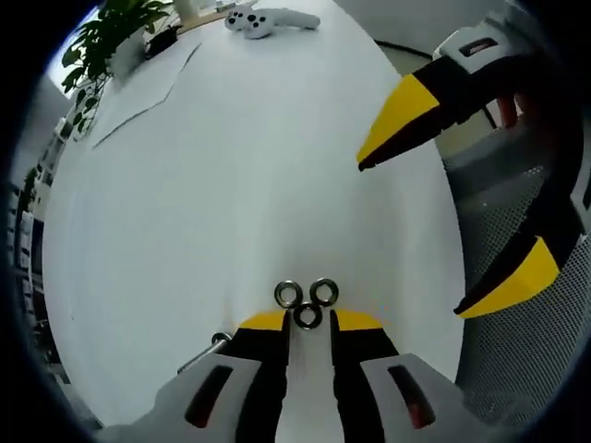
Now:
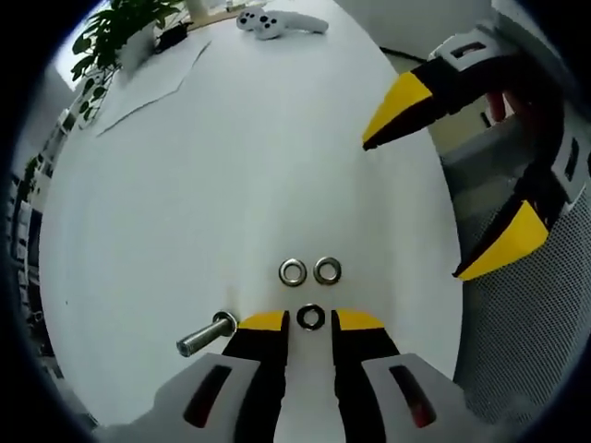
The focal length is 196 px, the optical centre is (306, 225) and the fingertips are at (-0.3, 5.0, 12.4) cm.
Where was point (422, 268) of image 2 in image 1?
[423, 279]
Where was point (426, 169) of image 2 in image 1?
[428, 176]
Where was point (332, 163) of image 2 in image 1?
[329, 177]
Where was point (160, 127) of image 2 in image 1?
[153, 137]
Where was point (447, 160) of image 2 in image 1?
[450, 164]
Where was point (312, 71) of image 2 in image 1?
[305, 73]
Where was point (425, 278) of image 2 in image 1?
[426, 289]
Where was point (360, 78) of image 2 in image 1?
[357, 79]
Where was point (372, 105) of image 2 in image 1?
[371, 111]
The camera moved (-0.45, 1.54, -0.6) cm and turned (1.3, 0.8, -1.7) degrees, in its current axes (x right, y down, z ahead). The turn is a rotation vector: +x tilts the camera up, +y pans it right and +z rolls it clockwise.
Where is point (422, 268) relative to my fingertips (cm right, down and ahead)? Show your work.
In image 1: (423, 279)
Lens distortion: too large to triangulate
Depth: about 13.4 cm
Right of the camera: about 9.2 cm
Down from the camera: about 3.4 cm
Offset = (right, down, depth) - fingertips = (9.2, 3.4, 13.4) - (-0.3, 5.0, 12.4) = (9.5, -1.6, 1.0) cm
Would closing now pinch that exact spot? no
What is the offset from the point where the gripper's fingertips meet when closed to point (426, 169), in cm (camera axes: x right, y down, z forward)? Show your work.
In image 1: (428, 176)
Lens distortion: too large to triangulate
Depth: about 15.4 cm
Right of the camera: about 11.2 cm
Down from the camera: about -5.2 cm
Offset = (right, down, depth) - fingertips = (11.2, -5.2, 15.4) - (-0.3, 5.0, 12.4) = (11.5, -10.2, 3.0) cm
Would closing now pinch that exact spot? no
